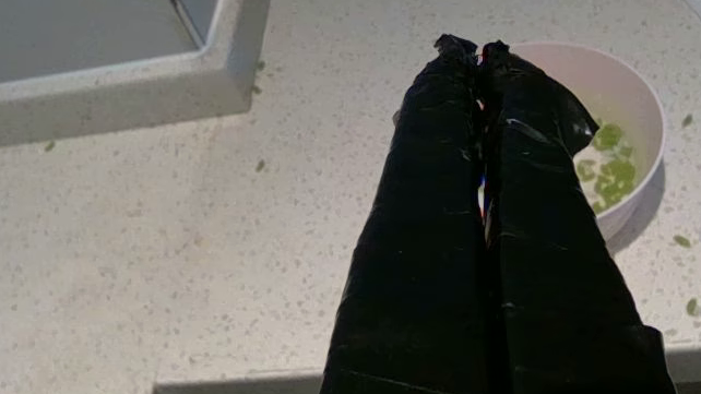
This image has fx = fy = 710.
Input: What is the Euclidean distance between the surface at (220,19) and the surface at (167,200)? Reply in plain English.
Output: Close to 10.3 centimeters.
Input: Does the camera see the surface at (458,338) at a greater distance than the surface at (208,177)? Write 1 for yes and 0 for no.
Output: 0
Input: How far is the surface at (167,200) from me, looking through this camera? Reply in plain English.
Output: About 39.7 centimeters from the camera.
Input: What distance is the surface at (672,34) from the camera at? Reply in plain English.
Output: Close to 36.9 centimeters.
